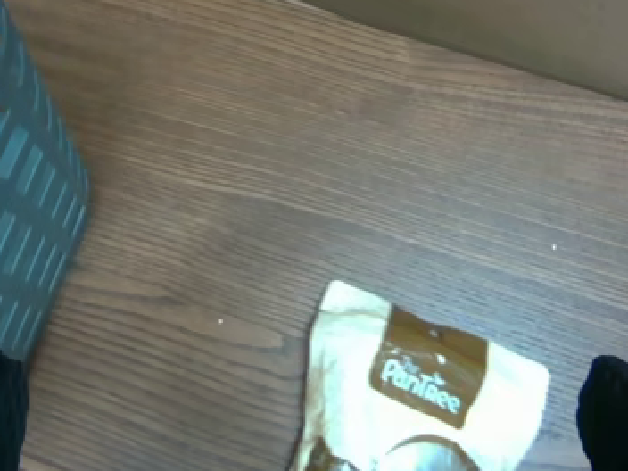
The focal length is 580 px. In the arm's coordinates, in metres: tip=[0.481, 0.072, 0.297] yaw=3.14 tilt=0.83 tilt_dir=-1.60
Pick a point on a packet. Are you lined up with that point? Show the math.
Packet: at (423, 409)
Going straight down, the gripper lands at: (279, 401)
Error right in the image ≈ 0.088 m
Error up in the image ≈ -0.004 m
Image right, in the arm's axes = (cos(yaw), sin(yaw)) = (cos(3.14), sin(3.14)) = (-1.000, 0.002)
Image up, in the arm's axes = (-sin(yaw), cos(yaw)) = (-0.002, -1.000)
Move = error right * image right + error up * image up = 0.088 * (-1.000, 0.002) + (-0.004) * (-0.002, -1.000) = (-0.088, 0.004) m
Target = tip + move = (0.481, 0.072) + (-0.088, 0.004) = (0.393, 0.076) m
Length of the move = sqrt((-0.088)^2 + 0.004^2) = 0.088 m
Lined up (within 0.02 m)? 0.088 >= 0.02, so no
